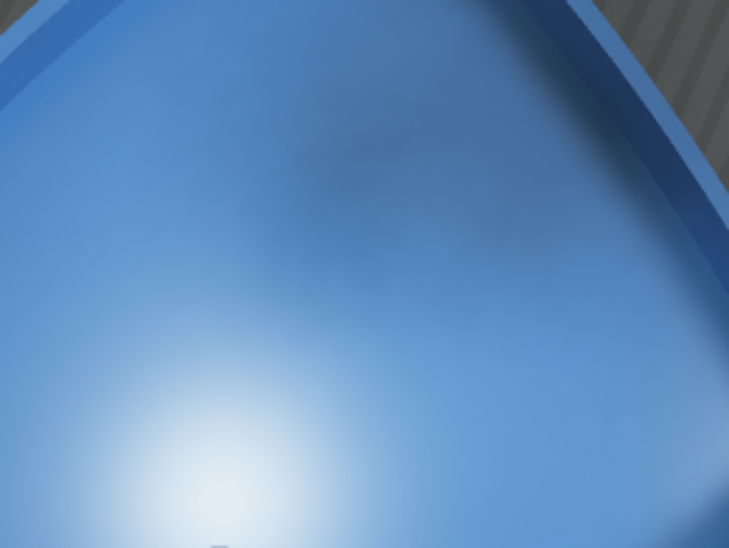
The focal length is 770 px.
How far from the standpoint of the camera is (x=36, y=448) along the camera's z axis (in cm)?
21.4

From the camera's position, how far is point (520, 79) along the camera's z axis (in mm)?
217

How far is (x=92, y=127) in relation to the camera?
21.0 centimetres

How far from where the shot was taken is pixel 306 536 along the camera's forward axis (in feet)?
0.722

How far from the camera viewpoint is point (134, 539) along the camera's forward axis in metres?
0.217

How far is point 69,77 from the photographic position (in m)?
0.209

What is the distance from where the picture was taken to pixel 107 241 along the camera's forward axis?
0.212m

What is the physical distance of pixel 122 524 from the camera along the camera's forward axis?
216 mm
